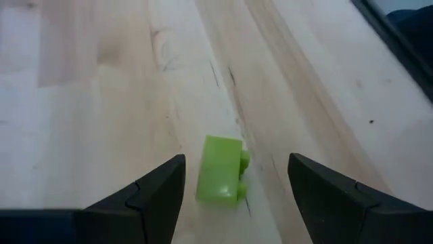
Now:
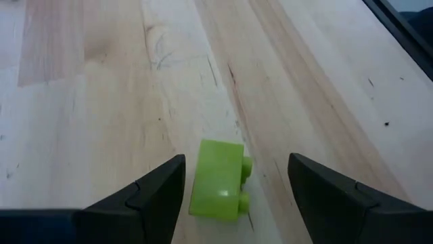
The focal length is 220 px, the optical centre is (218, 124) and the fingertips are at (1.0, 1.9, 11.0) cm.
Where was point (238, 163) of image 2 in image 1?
[237, 157]
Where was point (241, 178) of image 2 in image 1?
[240, 170]
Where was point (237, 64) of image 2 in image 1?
[237, 67]
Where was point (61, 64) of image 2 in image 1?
[75, 67]
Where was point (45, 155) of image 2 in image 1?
[65, 150]
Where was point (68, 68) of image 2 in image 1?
[82, 71]
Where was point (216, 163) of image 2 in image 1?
[218, 157]
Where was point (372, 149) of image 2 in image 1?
[358, 145]
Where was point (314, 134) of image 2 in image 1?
[306, 131]
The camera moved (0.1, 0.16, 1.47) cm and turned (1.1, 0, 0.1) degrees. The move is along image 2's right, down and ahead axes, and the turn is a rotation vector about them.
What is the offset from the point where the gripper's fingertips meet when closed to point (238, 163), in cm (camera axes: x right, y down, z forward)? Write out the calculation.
Same point in image 1: (237, 157)
Lens distortion: small
With the camera's turn undone = (237, 157) rotated by (-1.1, 0, -0.1) degrees = (237, 161)
Shift in y = 161 - 163 = -2 px, too small to triangulate
Depth ~ 9.4 cm
Right of the camera = (x - centre x) * depth / focal length = (238 - 218) * 9.4 / 220 = 0.9 cm
Down from the camera = (y - centre y) * depth / focal length = (163 - 124) * 9.4 / 220 = 1.7 cm
Offset = (right, down, depth) - fingertips = (0.9, 1.7, 9.4) - (1.0, 1.9, 11.0) = (-0.1, -0.2, -1.6) cm
Between the fingers? yes
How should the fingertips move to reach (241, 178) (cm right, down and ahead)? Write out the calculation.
Same point in image 1: (240, 170)
Lens distortion: small
With the camera's turn undone = (240, 170) rotated by (-1.1, 0, -0.1) degrees = (240, 174)
Shift in y = 174 - 178 = -4 px, too small to triangulate
Depth ~ 10.1 cm
Right of the camera = (x - centre x) * depth / focal length = (241 - 218) * 10.1 / 220 = 1.1 cm
Down from the camera = (y - centre y) * depth / focal length = (178 - 124) * 10.1 / 220 = 2.5 cm
Offset = (right, down, depth) - fingertips = (1.1, 2.5, 10.1) - (1.0, 1.9, 11.0) = (0.1, 0.6, -0.9) cm
Between the fingers? yes
